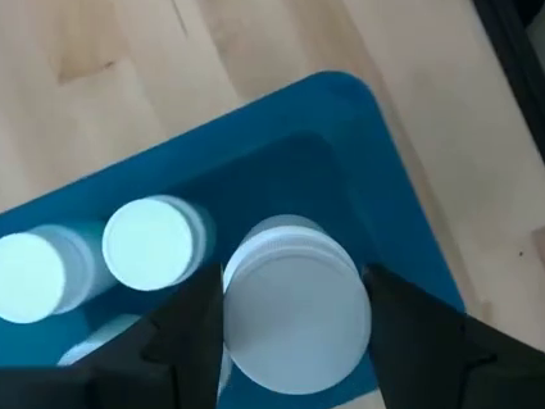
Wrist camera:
Seen from the camera, which is farther off, point x=142, y=216 or point x=78, y=48? Point x=78, y=48
Need the closer of point x=505, y=203 and point x=291, y=262 to the camera. Point x=291, y=262
Let me check the distance from point x=137, y=317 to point x=423, y=164. About 18.0 cm
Work out how far point x=137, y=317 is from the camera's viewpoint. About 22.4 cm
If you measured straight from point x=78, y=48 to point x=505, y=203 with a ruler, what would you get? About 25.6 cm
